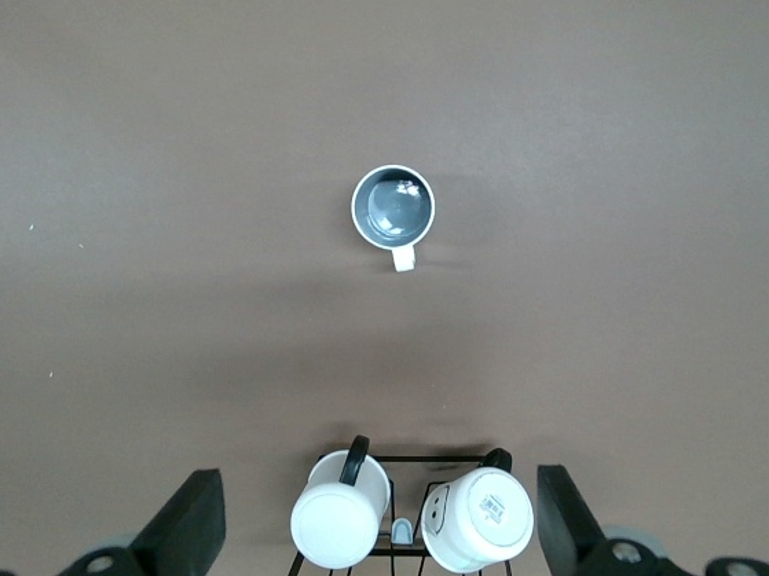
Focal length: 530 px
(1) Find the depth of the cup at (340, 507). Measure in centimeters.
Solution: 51.1 centimeters
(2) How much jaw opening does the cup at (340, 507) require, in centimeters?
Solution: 8.0 centimeters
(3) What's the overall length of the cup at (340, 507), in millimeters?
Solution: 116 millimeters
